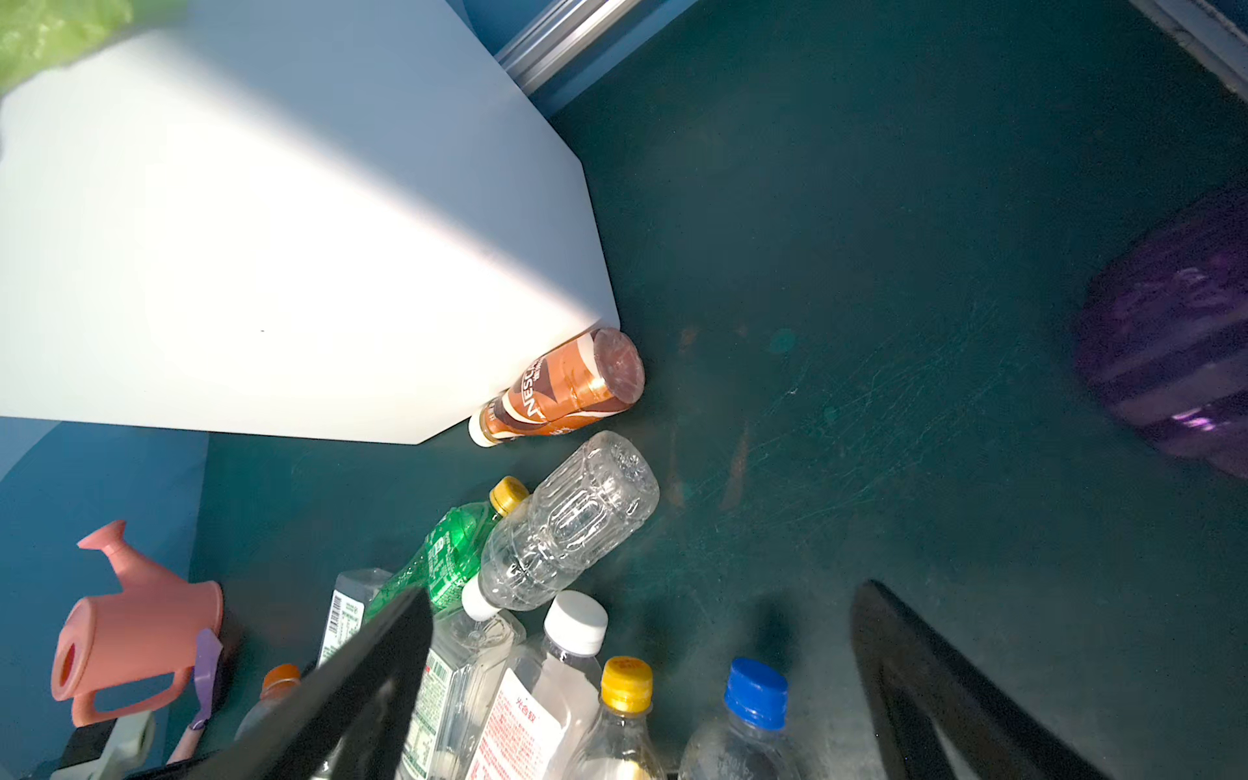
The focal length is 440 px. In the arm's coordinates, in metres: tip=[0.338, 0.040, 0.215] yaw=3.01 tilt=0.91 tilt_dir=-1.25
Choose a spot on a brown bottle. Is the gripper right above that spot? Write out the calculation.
Brown bottle: at (582, 383)
Spot straight below the gripper: (792, 549)
Error right in the picture: about -0.111 m
Error up in the picture: about 0.098 m
Picture right, in the arm's axes = (cos(yaw), sin(yaw)) = (cos(3.01), sin(3.01)) = (-0.991, 0.131)
Picture up, in the arm's axes = (-sin(yaw), cos(yaw)) = (-0.131, -0.991)
Move = error right * picture right + error up * picture up = -0.111 * (-0.991, 0.131) + 0.098 * (-0.131, -0.991) = (0.097, -0.112) m
New position = tip + move = (0.338, 0.040) + (0.097, -0.112) = (0.435, -0.072) m
Distance to move = sqrt(0.097^2 + (-0.112)^2) = 0.148 m
Lined up (within 0.02 m)? 0.148 >= 0.02, so no
